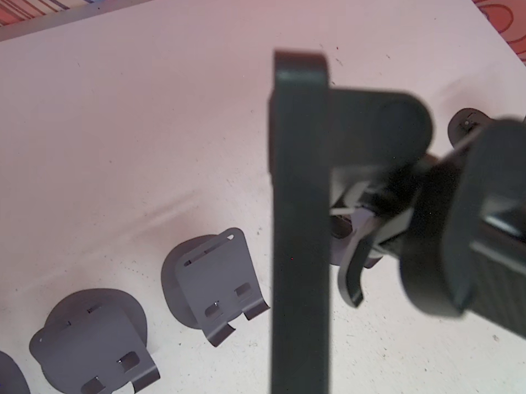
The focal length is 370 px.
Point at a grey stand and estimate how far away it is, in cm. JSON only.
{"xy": [90, 344], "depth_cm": 25.7}
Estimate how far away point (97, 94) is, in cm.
39.1
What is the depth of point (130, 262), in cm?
34.3
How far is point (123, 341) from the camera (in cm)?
27.4
